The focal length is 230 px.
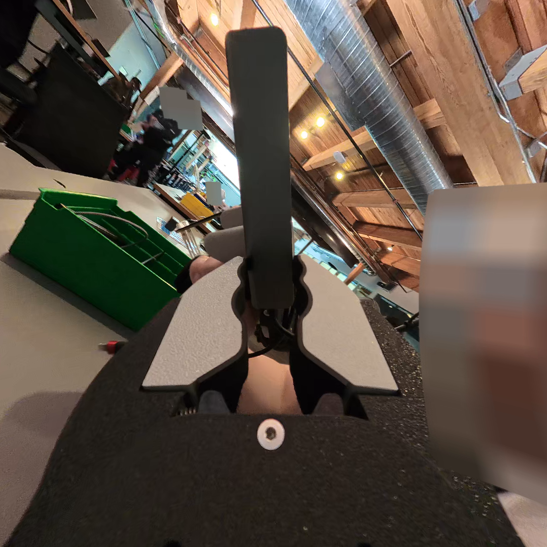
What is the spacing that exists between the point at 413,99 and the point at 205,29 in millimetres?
4751

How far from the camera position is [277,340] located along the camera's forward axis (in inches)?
7.35

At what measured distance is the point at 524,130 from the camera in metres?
2.005

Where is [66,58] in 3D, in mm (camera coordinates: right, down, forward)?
(-853, -886, 946)

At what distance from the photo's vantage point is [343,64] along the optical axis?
2.044 meters

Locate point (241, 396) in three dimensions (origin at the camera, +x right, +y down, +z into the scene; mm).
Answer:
(-51, 195, 364)

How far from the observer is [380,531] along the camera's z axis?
38mm

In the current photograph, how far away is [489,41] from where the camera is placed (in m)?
1.820

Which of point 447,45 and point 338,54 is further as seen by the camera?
point 338,54

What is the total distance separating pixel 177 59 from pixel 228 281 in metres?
6.986

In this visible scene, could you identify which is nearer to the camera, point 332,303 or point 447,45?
point 332,303

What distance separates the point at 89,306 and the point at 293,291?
352 mm

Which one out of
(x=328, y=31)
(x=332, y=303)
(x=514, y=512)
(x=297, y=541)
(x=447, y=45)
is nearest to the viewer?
(x=297, y=541)

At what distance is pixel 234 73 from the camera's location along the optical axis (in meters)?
0.100

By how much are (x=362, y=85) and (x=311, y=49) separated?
1.995 metres

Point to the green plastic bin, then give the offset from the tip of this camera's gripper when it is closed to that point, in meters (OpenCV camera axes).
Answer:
(89, 254), offset (-0.258, -0.018, 0.179)

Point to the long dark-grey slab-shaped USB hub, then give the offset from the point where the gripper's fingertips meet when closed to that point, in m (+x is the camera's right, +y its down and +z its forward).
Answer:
(260, 148), offset (-0.005, -0.052, -0.033)

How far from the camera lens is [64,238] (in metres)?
0.313

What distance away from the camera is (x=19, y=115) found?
2.167 m
